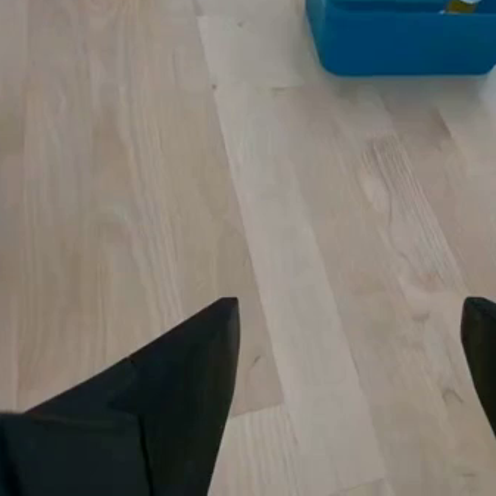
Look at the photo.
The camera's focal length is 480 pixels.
Q1. For avoiding the blue bin at (415,28), which lateral direction is correct for the gripper?
A1. left

Q2. Should the gripper go up or down in the frame to approach the blue bin at (415,28)?
A2. up

